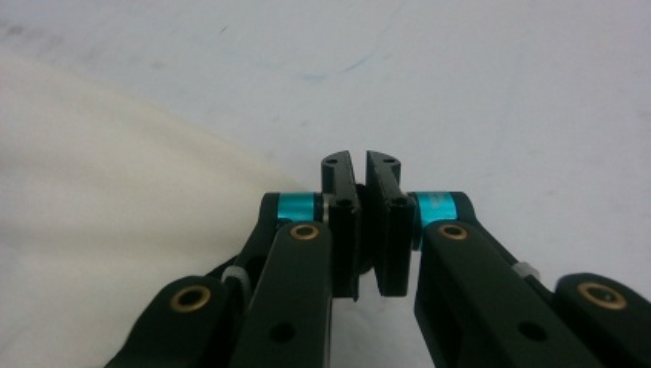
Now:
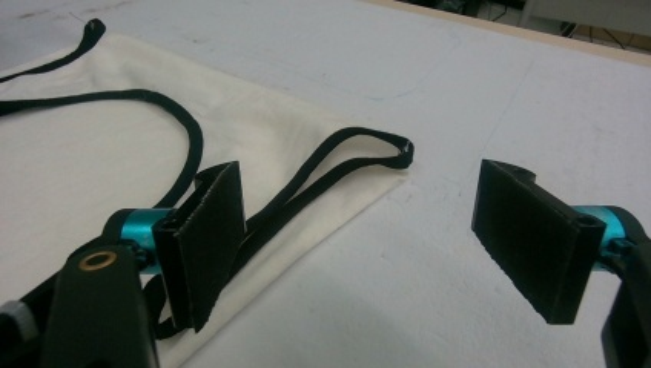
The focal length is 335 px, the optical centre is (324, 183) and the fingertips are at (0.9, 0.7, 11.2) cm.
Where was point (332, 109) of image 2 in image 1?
[238, 109]
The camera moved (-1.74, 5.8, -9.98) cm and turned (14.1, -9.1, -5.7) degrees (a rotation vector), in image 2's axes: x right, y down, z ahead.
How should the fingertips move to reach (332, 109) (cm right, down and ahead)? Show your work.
Same point in image 1: (238, 109)
Lens distortion: small
Corrected for the turn = (238, 109) rotated by (-14.1, 9.1, 5.7) degrees = (298, 188)
Shift in y = 188 - 109 = 79 px
Pixels from centre = 188 - 183 = 5 px
Depth = (focal length * move down - pixels from centre * move ahead) / shift = (335 * 5.8 - 5 * (-9.98)) / 79 = (1943 - (-49.9)) / 79 = 1992.9 / 79 = 25.2 cm
Right of the camera = (x - centre x) * depth / focal length = (332 - 324) * 25.2 / 335 = 0.6 cm
Down from the camera = (y - centre y) * depth / focal length = (109 - 183) * 25.2 / 335 = -5.6 cm
From the fingertips = (right, down, depth) - fingertips = (0.6, -5.6, 25.2) - (0.9, 0.7, 11.2) = (-0.3, -6.3, 14.0) cm
Between the fingers? no
